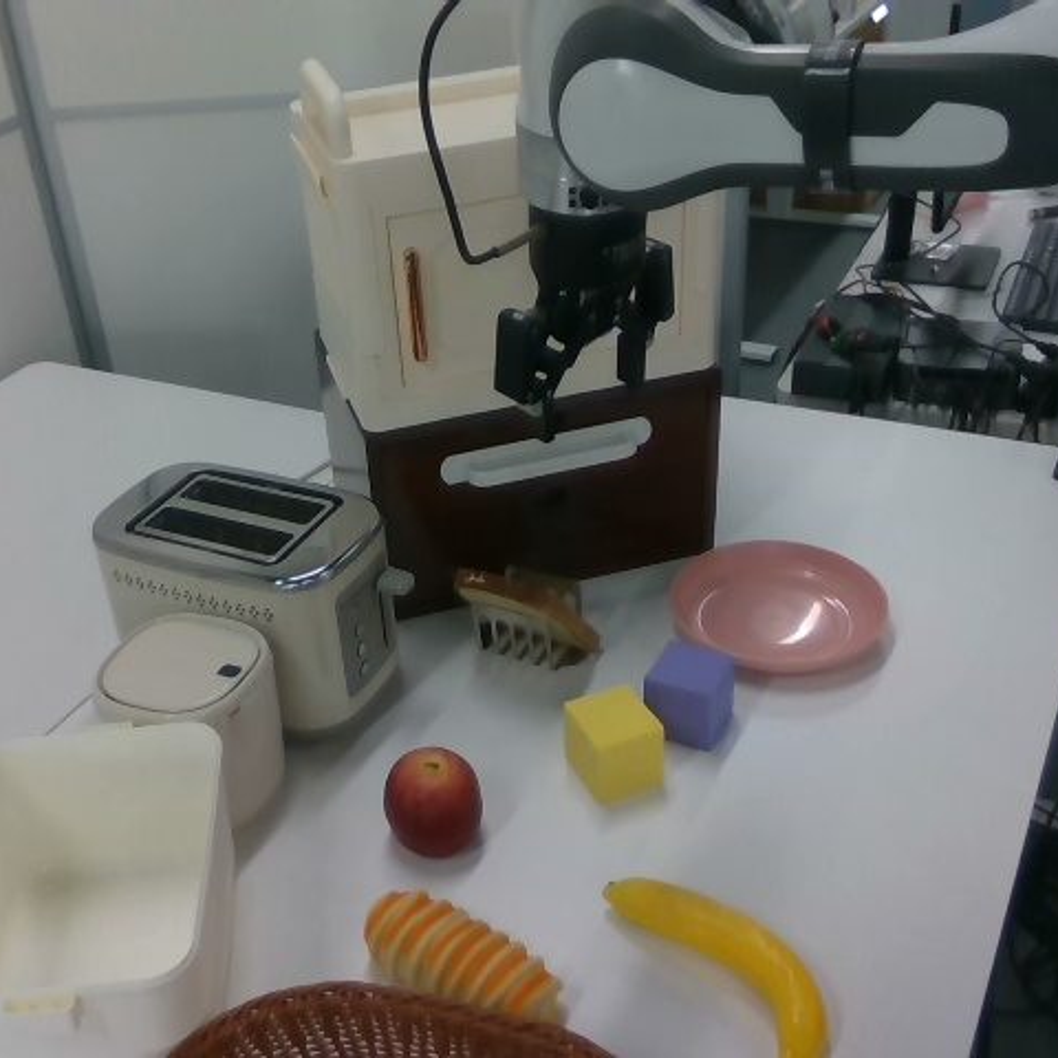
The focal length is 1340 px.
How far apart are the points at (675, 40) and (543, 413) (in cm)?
31.7
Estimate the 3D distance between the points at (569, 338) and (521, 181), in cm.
11.0
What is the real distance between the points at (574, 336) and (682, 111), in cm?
25.3
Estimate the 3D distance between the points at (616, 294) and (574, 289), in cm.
4.8
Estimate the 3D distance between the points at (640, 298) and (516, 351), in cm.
13.5
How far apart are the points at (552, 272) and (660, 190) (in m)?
0.183
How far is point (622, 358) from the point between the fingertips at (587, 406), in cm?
4.7
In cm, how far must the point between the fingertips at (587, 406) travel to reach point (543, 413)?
5.6
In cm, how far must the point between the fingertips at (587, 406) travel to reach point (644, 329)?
6.7
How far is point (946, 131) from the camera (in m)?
0.593
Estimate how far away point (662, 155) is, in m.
0.656
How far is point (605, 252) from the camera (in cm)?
83.6
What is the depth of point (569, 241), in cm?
83.4
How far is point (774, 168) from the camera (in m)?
0.640
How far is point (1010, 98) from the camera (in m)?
0.575
